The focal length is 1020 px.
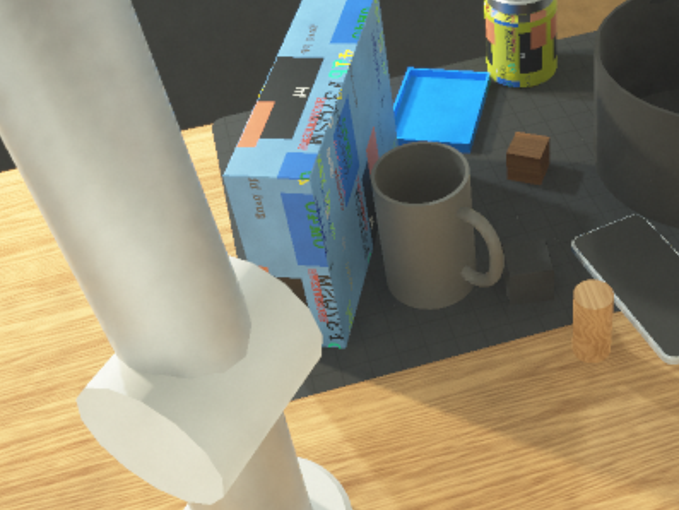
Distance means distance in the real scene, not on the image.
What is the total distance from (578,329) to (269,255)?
22.4cm

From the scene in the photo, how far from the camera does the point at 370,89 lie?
31.58 inches

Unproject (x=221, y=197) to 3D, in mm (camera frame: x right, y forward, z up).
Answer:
(-105, 917, 51)

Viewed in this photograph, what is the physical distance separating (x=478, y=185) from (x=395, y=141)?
8.7 cm

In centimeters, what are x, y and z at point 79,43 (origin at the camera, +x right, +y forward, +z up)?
(-9.2, 36.7, 7.5)

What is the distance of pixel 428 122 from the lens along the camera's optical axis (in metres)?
0.947

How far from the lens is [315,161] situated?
66.5 cm

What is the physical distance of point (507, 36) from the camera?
92.5 centimetres

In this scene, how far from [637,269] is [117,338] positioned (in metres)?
0.449

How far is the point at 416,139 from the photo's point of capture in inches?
36.16

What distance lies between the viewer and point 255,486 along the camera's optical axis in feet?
1.809

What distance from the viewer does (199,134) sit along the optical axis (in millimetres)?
988

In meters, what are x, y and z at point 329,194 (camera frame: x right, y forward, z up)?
(-0.007, 0.701, 0.042)

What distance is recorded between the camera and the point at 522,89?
968mm

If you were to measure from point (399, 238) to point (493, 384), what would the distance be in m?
0.125

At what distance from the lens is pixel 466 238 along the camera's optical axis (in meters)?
0.754
